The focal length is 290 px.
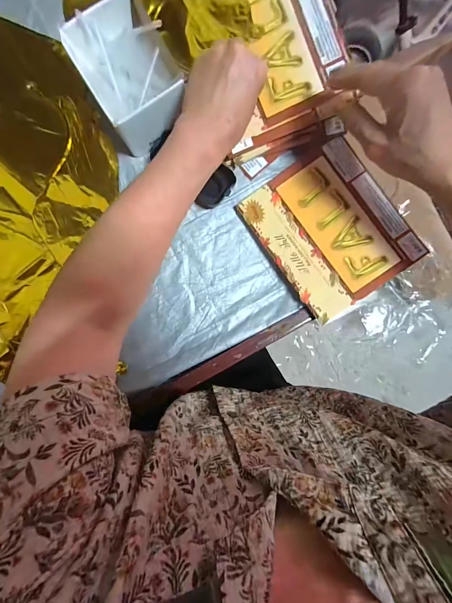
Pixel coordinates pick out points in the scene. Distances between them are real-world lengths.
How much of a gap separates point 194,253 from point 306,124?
0.213 metres

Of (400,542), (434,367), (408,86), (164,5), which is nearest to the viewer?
(400,542)

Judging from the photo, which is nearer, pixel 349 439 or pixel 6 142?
pixel 349 439

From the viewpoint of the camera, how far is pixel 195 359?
1.268 ft

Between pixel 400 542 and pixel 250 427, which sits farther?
pixel 250 427

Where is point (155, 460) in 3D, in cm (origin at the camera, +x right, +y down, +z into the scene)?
(-5.2, 11.7, 20.6)

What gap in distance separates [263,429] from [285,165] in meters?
0.335

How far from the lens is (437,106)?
0.248 m

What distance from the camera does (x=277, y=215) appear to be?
0.382m

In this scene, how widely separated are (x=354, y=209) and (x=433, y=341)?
1021 millimetres

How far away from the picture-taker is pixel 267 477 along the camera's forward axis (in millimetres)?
224

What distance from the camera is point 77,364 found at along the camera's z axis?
22.1 cm

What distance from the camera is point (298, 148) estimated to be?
386 millimetres

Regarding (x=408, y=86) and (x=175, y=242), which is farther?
(x=175, y=242)

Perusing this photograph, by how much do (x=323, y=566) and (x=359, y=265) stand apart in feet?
1.006

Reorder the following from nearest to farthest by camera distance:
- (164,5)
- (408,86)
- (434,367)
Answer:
(408,86) → (164,5) → (434,367)

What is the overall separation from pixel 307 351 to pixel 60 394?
1.038 metres

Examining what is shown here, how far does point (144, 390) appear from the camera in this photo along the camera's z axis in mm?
381

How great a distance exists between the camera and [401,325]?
110.0 cm

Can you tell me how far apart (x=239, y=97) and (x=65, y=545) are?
0.369 m

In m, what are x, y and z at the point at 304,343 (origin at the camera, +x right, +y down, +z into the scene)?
(0.306, 0.166, 1.121)

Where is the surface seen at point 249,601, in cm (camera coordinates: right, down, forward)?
(1.2, 15.8, 14.8)

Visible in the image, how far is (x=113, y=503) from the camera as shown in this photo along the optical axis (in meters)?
0.163
